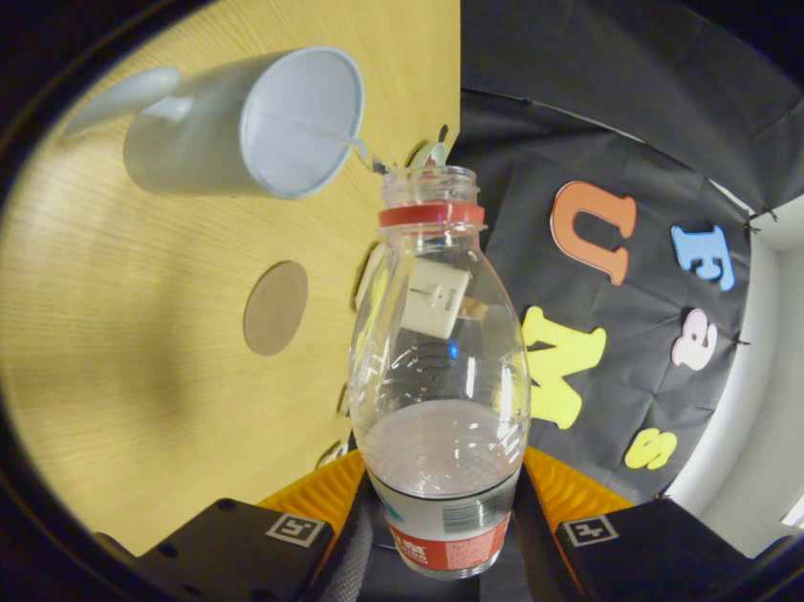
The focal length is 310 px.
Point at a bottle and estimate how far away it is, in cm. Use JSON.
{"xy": [438, 387], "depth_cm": 8.8}
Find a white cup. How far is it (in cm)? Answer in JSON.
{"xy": [242, 129], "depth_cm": 5.4}
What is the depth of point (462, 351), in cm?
8.8
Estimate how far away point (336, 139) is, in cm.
10.2
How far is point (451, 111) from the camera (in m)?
0.577
